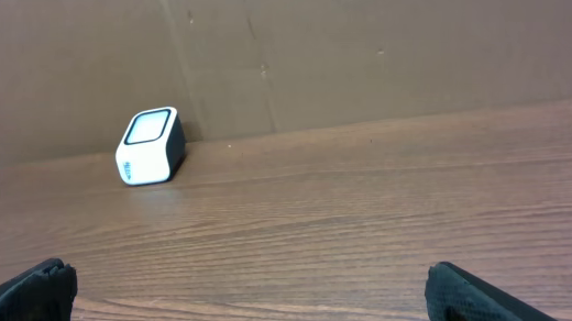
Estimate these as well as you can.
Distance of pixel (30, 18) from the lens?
63.7 cm.

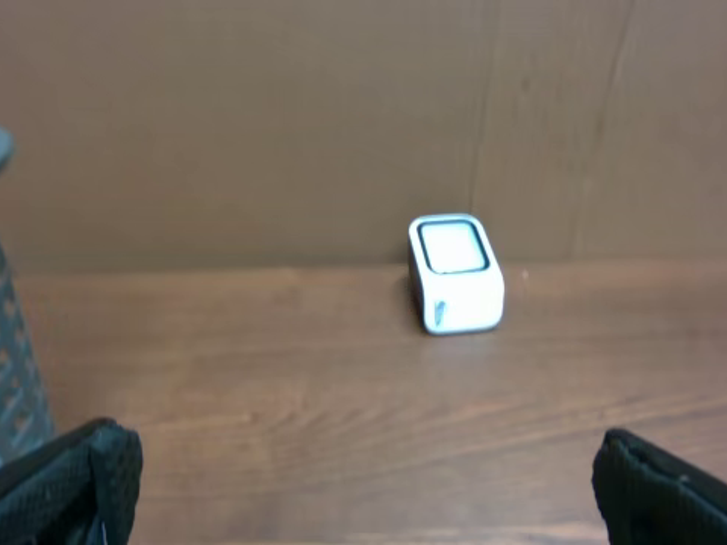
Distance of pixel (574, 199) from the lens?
64.6 cm.

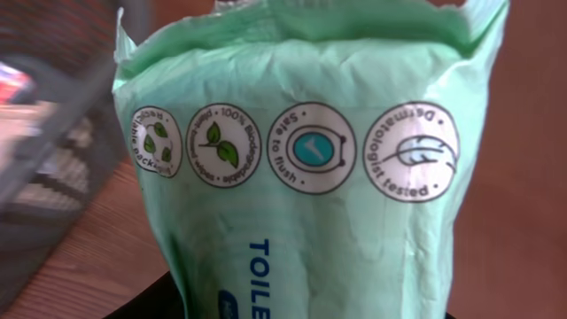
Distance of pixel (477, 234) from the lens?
61.2 cm.

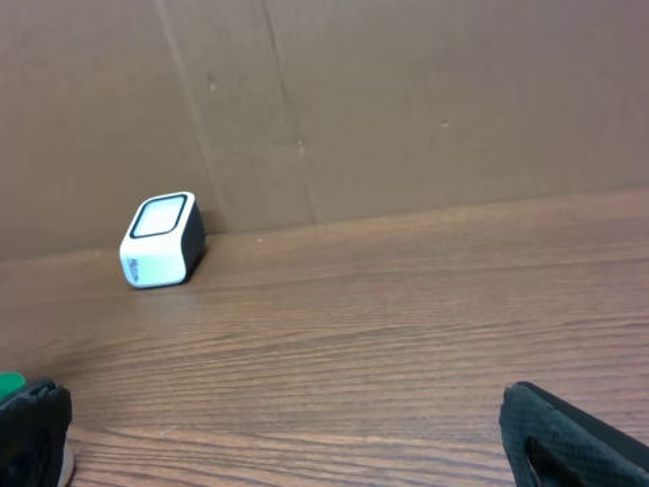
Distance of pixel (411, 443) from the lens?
29.8 cm.

